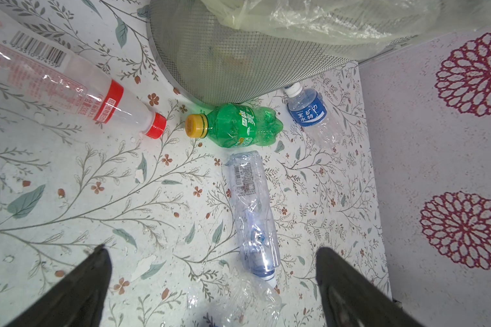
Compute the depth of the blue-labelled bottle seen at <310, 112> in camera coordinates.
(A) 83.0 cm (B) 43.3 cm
B
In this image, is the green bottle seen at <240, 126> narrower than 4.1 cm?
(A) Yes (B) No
B
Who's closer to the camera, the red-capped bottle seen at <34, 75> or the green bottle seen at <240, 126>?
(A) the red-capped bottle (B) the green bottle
A
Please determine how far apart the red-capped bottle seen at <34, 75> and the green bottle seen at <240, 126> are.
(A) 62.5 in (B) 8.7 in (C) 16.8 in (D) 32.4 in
B
